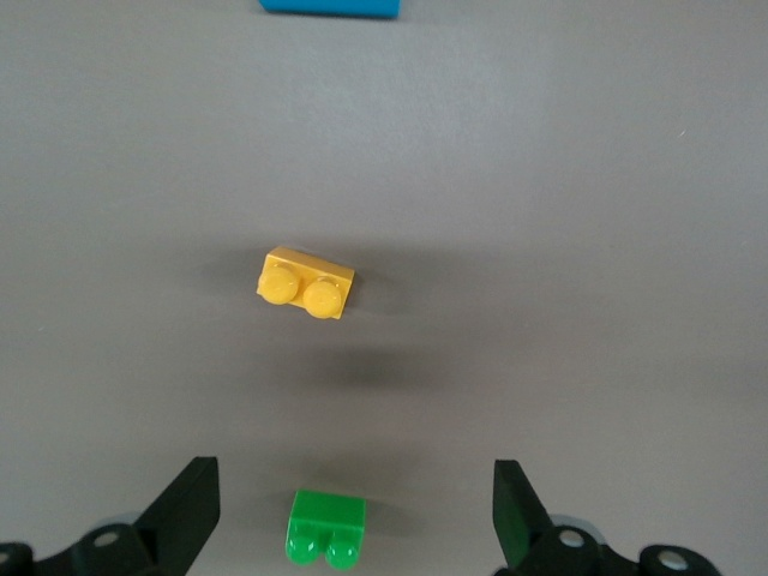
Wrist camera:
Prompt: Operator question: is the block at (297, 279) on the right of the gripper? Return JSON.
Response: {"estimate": false}

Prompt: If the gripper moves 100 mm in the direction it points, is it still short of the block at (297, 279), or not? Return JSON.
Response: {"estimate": true}

